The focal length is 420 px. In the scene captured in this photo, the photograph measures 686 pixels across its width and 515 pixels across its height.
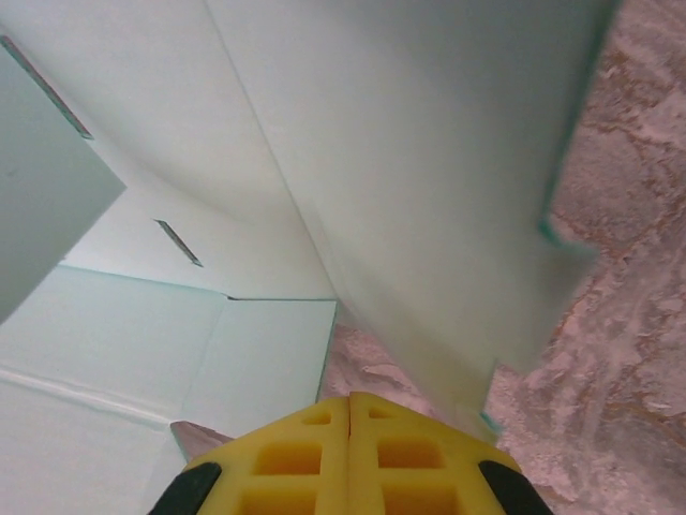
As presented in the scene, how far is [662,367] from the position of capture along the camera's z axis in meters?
0.204

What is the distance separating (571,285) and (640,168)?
7.0 cm

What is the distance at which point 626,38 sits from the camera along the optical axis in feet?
0.709

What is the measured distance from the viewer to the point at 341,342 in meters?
0.216

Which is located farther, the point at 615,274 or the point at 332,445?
the point at 615,274

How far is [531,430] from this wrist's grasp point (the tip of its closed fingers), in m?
0.154

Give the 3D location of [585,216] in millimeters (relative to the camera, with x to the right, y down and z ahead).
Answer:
(123, -21, 212)

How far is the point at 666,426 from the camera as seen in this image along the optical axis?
7.97 inches

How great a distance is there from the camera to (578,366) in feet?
0.680

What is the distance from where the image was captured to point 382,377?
21.3 centimetres

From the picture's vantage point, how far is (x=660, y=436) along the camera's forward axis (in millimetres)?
202

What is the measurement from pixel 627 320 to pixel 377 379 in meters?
0.128

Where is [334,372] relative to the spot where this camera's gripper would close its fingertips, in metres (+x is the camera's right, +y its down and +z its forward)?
(-0.006, 0.023, 0.121)

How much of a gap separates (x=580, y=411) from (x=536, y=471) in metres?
0.037

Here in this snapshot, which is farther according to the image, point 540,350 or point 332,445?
point 540,350

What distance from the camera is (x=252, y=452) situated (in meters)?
0.068

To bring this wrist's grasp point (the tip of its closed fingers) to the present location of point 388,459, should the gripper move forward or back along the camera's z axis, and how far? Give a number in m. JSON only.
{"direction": "back", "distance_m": 0.021}

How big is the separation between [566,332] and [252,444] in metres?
0.188

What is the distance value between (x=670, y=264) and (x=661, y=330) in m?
0.033

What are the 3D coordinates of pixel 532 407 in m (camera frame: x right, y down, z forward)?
(0.094, 0.074, 0.207)

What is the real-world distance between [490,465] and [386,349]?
134 millimetres

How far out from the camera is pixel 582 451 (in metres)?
0.204

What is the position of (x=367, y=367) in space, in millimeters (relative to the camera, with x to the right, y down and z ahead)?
(12, 56, 214)

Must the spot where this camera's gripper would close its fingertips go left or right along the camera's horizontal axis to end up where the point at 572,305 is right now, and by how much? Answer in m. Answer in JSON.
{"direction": "right", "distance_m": 0.114}
